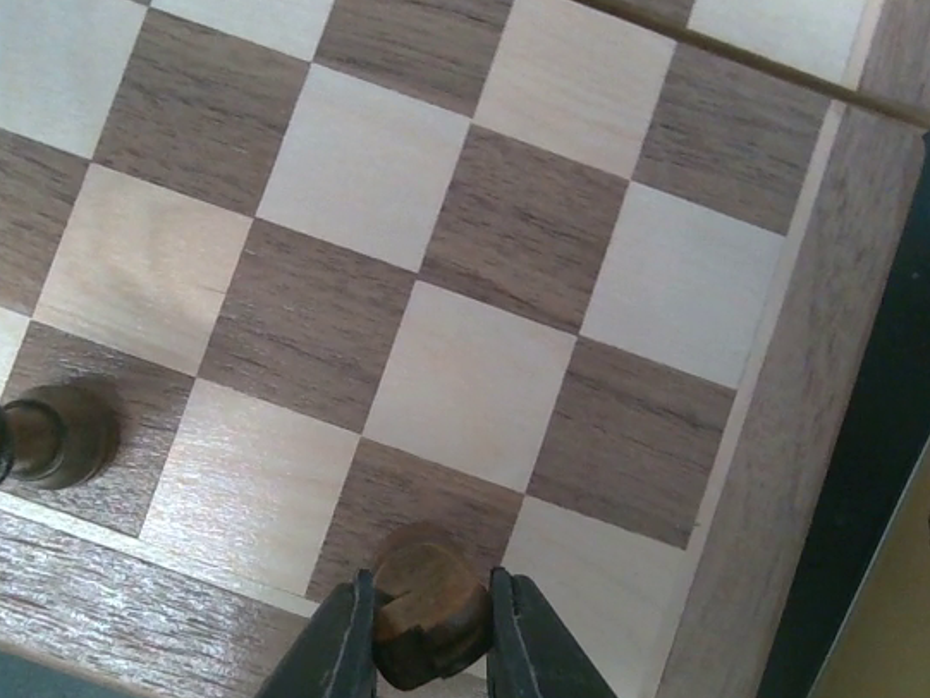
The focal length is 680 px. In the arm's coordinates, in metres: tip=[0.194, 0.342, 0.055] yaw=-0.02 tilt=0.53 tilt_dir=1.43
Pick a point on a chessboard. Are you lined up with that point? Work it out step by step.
Chessboard: pixel (446, 246)
Going straight down, the gripper lands at: (430, 616)
Error right in the image ≈ 0.005 m
Error up in the image ≈ 0.059 m
Image right, in the arm's axes = (cos(yaw), sin(yaw)) = (cos(-0.02), sin(-0.02)) = (1.000, -0.020)
Image up, in the arm's axes = (-sin(yaw), cos(yaw)) = (0.020, 1.000)
Move = error right × image right + error up × image up = 0.005 × (1.000, -0.020) + 0.059 × (0.020, 1.000) = (0.006, 0.059) m
Target = tip + move = (0.194, 0.342) + (0.006, 0.059) = (0.200, 0.401) m
Distance to move = √(0.006² + 0.059²) = 0.059 m
Lined up (within 0.02 m)? 0.059 ≥ 0.02, so no
